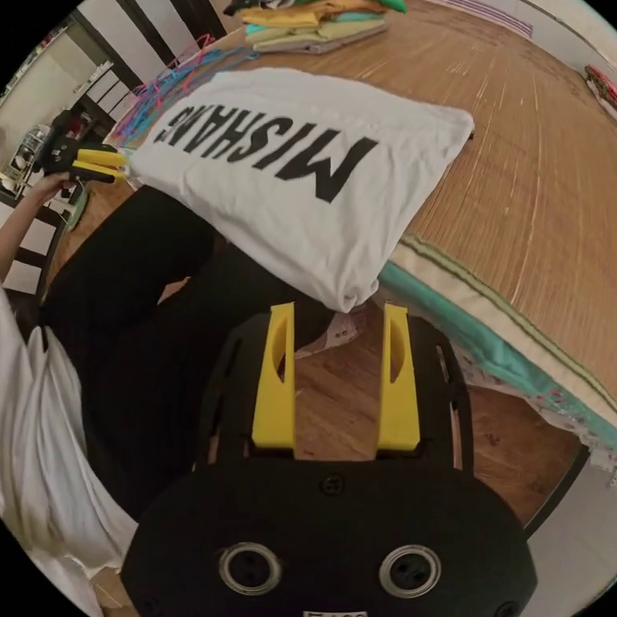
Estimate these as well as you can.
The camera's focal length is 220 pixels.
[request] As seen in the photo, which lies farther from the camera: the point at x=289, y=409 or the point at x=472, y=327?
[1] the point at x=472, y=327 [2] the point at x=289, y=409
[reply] 1
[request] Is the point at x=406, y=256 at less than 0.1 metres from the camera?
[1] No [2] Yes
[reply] 1
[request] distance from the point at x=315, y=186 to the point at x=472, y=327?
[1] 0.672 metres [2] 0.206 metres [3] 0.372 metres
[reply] 2
